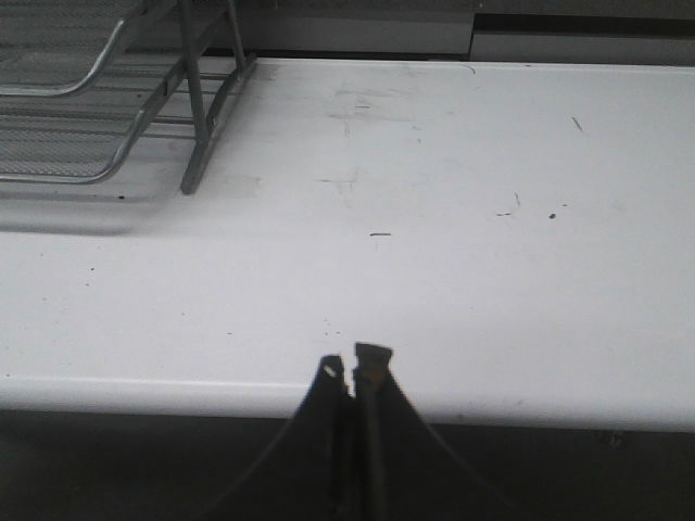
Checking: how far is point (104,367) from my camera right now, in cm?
29.0
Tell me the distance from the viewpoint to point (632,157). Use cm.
47.4
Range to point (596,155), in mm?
476
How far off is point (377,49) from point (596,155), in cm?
29.1
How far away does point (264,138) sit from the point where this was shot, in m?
0.497
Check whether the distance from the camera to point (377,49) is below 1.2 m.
Yes.
